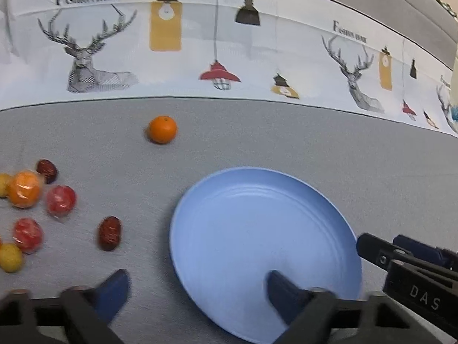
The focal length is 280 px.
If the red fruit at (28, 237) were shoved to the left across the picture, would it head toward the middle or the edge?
the edge
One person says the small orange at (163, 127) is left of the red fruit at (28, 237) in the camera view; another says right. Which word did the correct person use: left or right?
right
